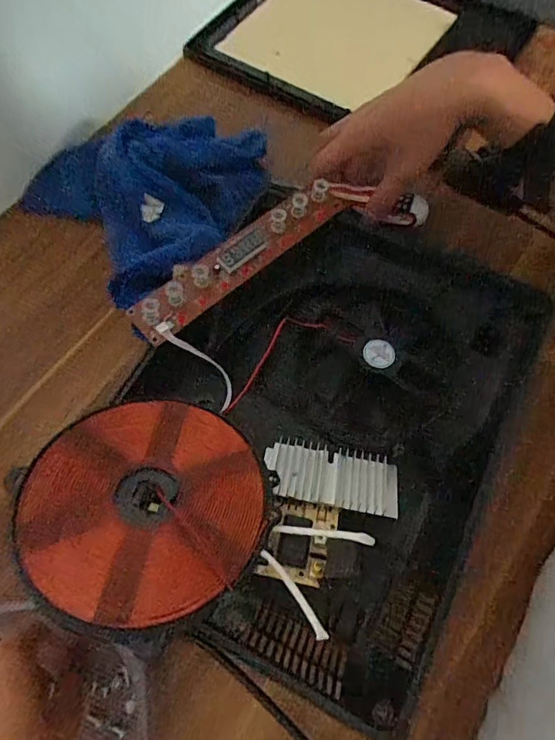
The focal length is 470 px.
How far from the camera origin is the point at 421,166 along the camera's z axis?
408 millimetres

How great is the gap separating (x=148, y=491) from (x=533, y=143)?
0.384 meters

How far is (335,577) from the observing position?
0.336 meters

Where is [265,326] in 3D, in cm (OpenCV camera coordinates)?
(-1.0, -3.6, 37.9)

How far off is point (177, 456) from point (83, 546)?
7.9 cm

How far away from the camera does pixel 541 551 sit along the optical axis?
0.352 metres

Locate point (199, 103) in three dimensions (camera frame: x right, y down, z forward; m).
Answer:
(-0.104, -0.355, 0.620)

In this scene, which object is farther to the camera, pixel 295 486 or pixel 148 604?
pixel 295 486

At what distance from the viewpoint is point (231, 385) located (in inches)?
14.88

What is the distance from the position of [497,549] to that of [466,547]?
2.4 cm

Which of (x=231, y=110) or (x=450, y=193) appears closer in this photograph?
(x=450, y=193)

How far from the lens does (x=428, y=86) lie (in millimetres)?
359

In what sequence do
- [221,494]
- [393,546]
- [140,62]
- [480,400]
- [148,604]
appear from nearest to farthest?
[148,604], [221,494], [393,546], [480,400], [140,62]

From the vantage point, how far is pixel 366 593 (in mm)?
331

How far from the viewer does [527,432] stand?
38.3 centimetres

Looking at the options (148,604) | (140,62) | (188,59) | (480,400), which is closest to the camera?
(148,604)

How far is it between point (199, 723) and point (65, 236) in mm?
446

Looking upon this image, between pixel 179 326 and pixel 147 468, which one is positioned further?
pixel 179 326

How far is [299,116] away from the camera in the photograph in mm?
558

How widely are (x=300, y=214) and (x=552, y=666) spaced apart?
36.5cm

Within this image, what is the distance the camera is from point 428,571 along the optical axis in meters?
0.337

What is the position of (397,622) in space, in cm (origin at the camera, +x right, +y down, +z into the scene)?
(8.3, 17.4, 32.0)

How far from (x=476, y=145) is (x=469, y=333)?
0.153m
